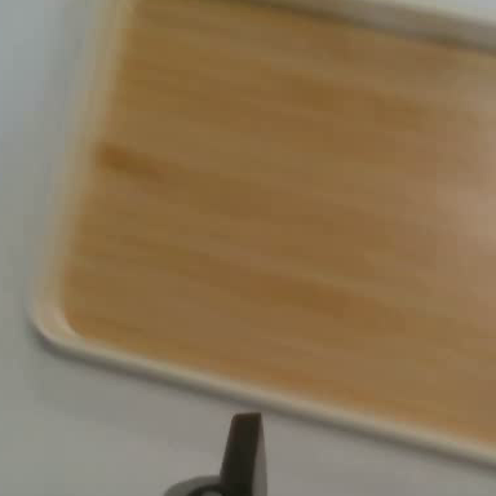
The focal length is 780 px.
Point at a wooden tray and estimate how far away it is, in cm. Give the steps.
Pixel: (384, 233)
Opposite edges: (337, 413), (431, 44)
Size in pixels = √((431 − 337)² + (413 − 44)²) = 381 px
Real size ≈ 18.2 cm
Depth = focal length × real size ÷ size in pixels = 780 × 18.2 ÷ 381 = 37.3 cm
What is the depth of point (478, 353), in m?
0.359
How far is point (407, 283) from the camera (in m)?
0.365
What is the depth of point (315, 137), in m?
0.379
